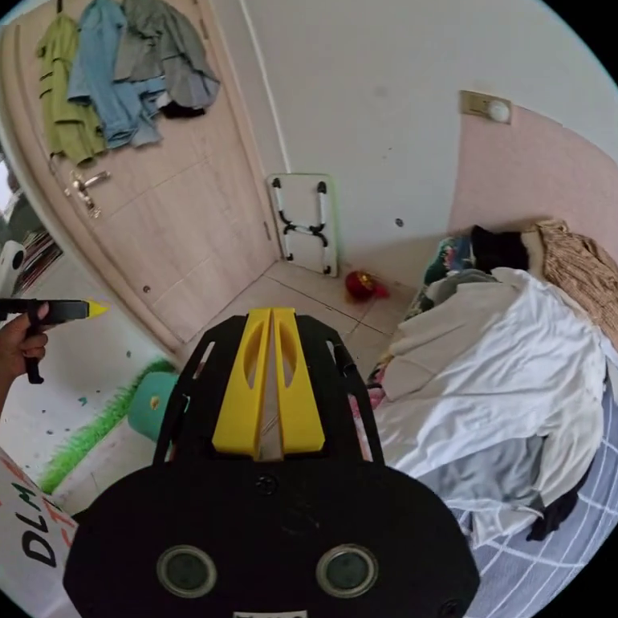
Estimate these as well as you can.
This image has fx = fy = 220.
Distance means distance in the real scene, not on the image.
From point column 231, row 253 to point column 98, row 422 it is 126.9 cm.
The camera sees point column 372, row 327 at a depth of 119.6 cm.
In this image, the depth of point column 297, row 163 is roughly 105.3 cm.
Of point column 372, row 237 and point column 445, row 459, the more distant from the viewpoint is point column 372, row 237.
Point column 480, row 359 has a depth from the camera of 31.6 cm.
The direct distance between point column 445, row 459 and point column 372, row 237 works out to 103.1 cm.
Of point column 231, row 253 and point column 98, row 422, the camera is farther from point column 231, row 253.
